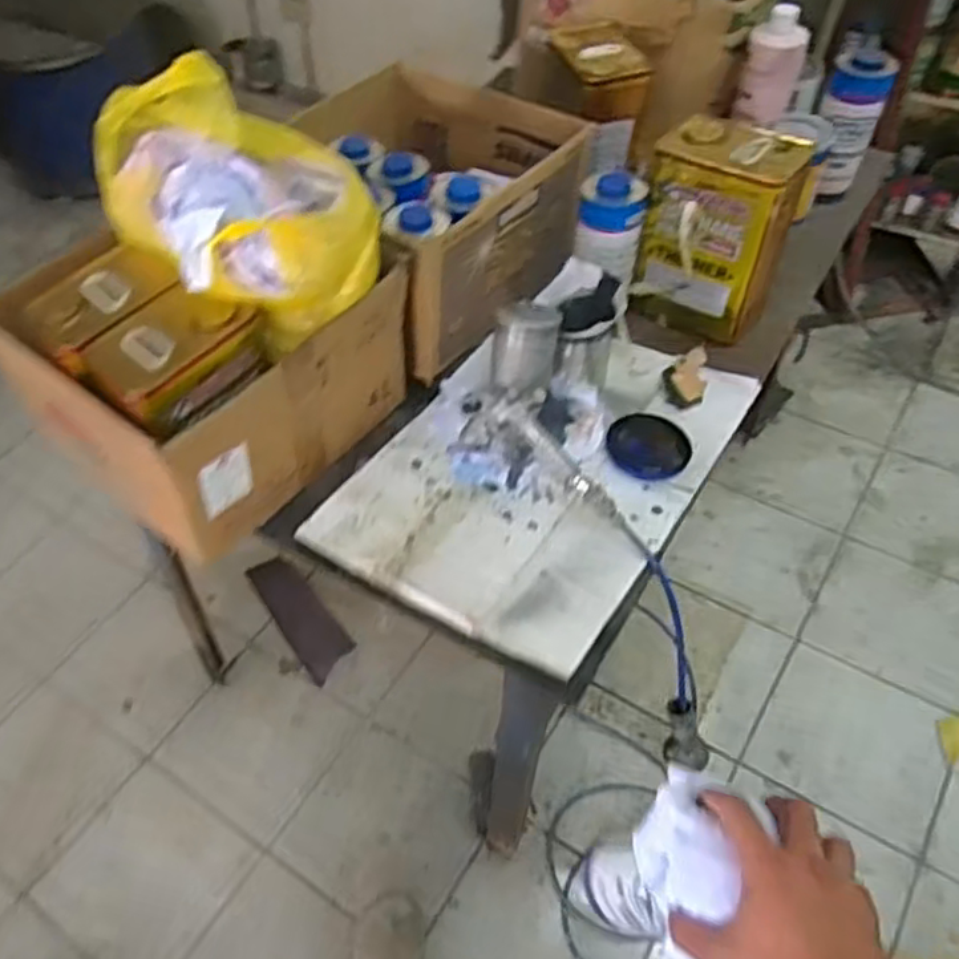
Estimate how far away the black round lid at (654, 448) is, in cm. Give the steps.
Edges: (605, 448), (692, 448)
Actual size ~ 10.8 cm
Apparent size = 692 - 605 = 87 px
Focal length ~ 830 px
Depth = focal length * actual size / apparent size = 830 * 10.8 / 87 = 103.0 cm
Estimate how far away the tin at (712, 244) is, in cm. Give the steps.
Edges: (743, 122), (683, 332)
Actual size ~ 29.2 cm
Apparent size = sqrt((743 - 683)**2 + (332 - 122)**2) = 218 px
Depth = focal length * actual size / apparent size = 830 * 29.2 / 218 = 111.2 cm
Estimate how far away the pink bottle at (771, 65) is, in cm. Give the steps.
Edges: (789, 2), (758, 126)
Actual size ~ 19.7 cm
Apparent size = sqrt((789 - 758)**2 + (126 - 2)**2) = 128 px
Depth = focal length * actual size / apparent size = 830 * 19.7 / 128 = 127.7 cm
